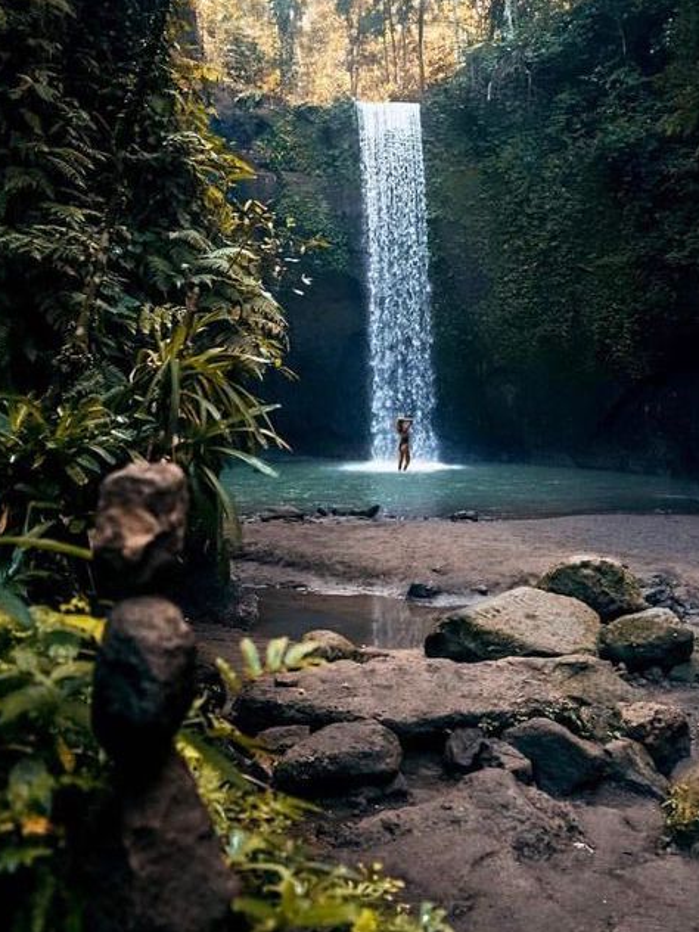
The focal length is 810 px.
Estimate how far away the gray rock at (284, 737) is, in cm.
356.4
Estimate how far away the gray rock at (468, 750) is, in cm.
351.4
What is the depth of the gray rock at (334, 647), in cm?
473.8
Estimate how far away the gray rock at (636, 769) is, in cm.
352.5
